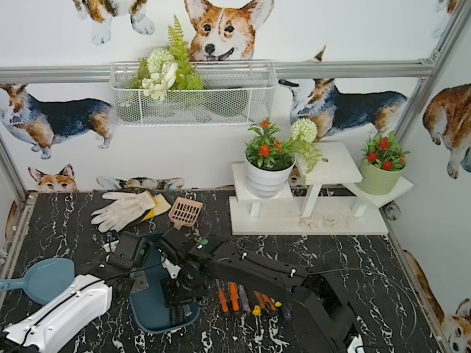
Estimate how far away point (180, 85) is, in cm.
83.1
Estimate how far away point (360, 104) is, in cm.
105.3
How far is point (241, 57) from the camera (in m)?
0.943
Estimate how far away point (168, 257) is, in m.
0.785
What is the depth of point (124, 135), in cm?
111.3
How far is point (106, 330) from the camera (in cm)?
92.8
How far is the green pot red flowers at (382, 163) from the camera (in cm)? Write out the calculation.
Real size ≈ 16.5 cm
Edges: (374, 193), (389, 133)
Size in pixels = √((389 - 374)² + (193 - 133)²) = 62 px
Focal length ≈ 370 px
Distance from the camera = focal length × real size / size in pixels = 370 × 16.5 / 62 = 98.5 cm
